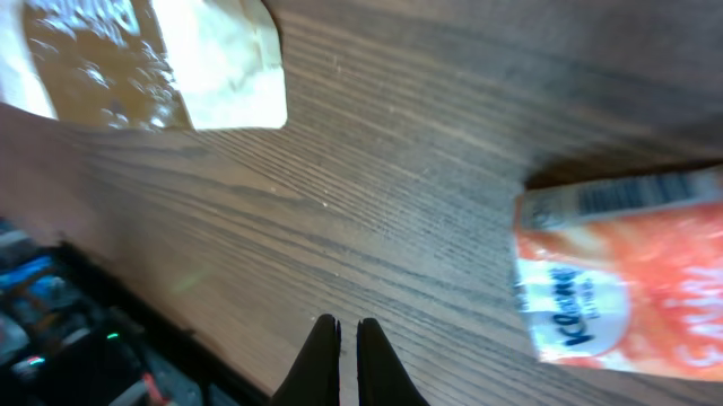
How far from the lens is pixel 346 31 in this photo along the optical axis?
0.14m

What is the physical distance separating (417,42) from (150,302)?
1.138 feet

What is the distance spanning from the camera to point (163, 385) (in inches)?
13.02

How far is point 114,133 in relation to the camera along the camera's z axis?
25.3cm

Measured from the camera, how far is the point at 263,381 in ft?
0.96

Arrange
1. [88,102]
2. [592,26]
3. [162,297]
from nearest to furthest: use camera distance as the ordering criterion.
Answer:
[592,26]
[88,102]
[162,297]

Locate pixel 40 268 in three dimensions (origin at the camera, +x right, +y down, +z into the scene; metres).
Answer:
(-0.345, 0.074, 0.394)

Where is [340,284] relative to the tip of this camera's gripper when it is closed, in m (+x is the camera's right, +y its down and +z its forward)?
(-0.009, 0.010, 0.102)

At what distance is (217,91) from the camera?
0.15 m

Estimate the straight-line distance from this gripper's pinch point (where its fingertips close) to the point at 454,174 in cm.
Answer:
7.3

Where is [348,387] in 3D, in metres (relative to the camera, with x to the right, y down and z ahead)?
(-0.006, 0.120, 0.235)

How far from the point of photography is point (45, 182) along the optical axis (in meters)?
0.36

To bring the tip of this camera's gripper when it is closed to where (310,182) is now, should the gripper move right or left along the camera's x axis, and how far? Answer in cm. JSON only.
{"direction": "left", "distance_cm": 2.3}

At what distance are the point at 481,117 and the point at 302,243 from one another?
116 mm

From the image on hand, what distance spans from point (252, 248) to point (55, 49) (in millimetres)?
133

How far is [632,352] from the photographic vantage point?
0.336ft

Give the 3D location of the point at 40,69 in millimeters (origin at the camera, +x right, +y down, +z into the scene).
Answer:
(-139, -58, 159)

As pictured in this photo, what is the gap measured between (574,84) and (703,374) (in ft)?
0.28

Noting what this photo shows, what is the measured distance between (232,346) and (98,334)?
0.13 m

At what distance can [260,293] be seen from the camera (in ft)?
0.79

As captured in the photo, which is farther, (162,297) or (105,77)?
(162,297)

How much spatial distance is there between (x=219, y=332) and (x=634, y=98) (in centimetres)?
30.5

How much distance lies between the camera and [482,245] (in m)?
0.14

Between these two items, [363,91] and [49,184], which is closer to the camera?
[363,91]

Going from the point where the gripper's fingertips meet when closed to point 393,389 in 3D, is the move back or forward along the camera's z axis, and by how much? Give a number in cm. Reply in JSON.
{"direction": "back", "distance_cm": 3.5}

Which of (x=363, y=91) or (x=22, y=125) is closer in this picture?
(x=363, y=91)

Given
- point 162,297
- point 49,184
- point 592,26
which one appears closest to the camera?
point 592,26
